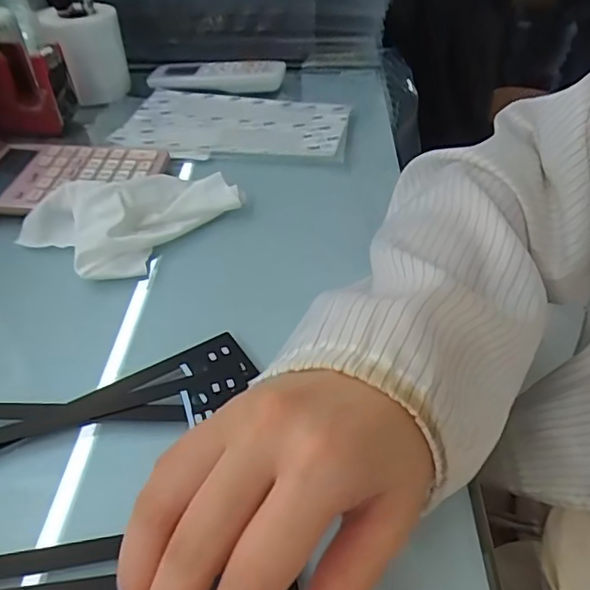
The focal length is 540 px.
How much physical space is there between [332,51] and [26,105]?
37.0 centimetres

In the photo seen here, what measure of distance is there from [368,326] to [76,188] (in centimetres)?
32.1

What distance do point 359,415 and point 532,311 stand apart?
126 millimetres

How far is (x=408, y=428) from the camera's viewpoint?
185 millimetres

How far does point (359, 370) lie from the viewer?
194 mm

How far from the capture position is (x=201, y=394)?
303 millimetres

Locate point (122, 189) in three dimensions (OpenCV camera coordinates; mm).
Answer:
(-134, -82, 416)

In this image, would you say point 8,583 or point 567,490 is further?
point 567,490

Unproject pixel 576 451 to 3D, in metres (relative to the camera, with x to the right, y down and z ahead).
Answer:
(0.156, 0.087, 0.297)

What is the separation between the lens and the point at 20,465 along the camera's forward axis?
280 millimetres

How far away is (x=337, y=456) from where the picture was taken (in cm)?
16.3

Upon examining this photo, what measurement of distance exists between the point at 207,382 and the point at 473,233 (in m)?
0.167

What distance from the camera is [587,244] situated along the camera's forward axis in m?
0.304

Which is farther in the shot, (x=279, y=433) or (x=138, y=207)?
(x=138, y=207)

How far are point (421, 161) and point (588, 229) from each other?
112 mm

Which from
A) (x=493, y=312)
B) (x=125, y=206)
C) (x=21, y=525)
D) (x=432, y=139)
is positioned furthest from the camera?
(x=432, y=139)

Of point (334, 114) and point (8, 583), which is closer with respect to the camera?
point (8, 583)

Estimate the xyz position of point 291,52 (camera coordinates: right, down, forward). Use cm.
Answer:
(-0.4, -32.0, 70.8)

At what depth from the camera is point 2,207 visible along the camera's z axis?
436 mm

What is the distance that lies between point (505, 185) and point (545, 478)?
0.563 ft

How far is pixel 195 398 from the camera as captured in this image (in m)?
0.300

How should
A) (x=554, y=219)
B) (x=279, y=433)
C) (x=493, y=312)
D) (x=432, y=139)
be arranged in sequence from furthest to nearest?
(x=432, y=139), (x=554, y=219), (x=493, y=312), (x=279, y=433)

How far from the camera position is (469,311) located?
0.223 m
